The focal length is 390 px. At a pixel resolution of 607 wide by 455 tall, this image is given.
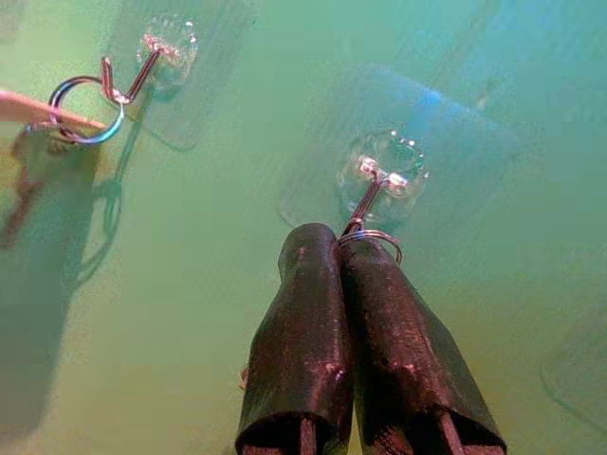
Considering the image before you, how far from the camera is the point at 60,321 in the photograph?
0.576 feet

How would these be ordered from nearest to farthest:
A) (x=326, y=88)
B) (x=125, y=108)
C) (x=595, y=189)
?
(x=595, y=189) < (x=326, y=88) < (x=125, y=108)

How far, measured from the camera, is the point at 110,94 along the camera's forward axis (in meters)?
0.149

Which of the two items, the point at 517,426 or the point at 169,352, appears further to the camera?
the point at 169,352

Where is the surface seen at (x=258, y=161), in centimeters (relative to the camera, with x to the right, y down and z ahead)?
(-1.5, -2.2, 13.3)

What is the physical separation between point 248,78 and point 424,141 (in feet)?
0.210

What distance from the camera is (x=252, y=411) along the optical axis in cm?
5.7

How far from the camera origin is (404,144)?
11.4 centimetres

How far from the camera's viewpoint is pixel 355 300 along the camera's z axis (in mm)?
73

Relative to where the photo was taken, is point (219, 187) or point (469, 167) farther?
point (219, 187)

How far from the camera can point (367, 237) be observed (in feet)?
0.363

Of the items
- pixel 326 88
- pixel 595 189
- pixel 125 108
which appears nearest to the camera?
pixel 595 189

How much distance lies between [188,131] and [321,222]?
0.205ft

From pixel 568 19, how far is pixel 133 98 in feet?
0.468

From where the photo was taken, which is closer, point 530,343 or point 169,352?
point 530,343

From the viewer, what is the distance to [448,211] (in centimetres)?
11.3

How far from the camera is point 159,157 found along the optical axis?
0.490ft

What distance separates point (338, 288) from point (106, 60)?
0.452 feet

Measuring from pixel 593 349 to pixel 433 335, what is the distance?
0.069 meters

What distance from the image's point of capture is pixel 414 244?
0.117 metres

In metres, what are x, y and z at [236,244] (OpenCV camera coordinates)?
(-0.024, 0.007, 0.139)

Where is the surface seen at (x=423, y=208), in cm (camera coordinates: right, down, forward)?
(3.6, -0.5, 11.4)

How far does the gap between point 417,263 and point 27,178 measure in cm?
17.2
